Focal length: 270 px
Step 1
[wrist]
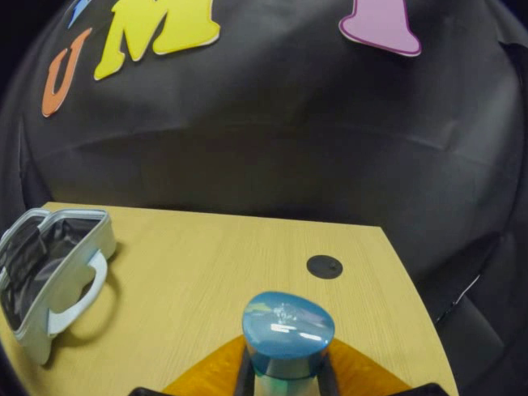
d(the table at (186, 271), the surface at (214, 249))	77 millimeters.
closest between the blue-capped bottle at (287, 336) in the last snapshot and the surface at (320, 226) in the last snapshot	The blue-capped bottle at (287, 336) in the last snapshot.
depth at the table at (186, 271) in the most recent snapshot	395 millimeters.
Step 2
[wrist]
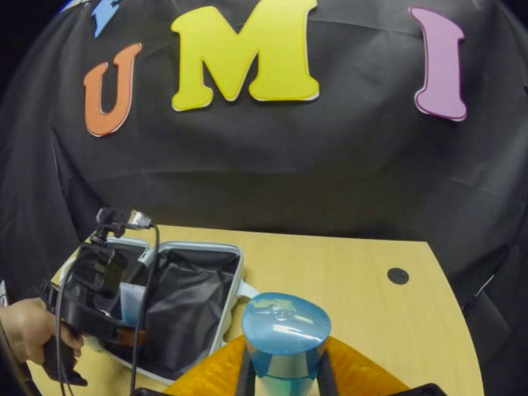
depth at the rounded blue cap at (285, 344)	90 millimeters.
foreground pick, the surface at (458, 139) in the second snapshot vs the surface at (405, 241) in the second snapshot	The surface at (458, 139) in the second snapshot.
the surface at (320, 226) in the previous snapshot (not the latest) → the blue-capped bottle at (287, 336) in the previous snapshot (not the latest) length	468 millimeters.
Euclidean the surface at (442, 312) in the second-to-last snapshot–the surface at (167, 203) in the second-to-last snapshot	958 millimeters.
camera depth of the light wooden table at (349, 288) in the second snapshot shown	516 millimeters.
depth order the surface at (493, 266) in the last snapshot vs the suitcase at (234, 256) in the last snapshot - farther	The surface at (493, 266) in the last snapshot.
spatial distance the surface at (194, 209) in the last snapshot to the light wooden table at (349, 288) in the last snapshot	487 millimeters.
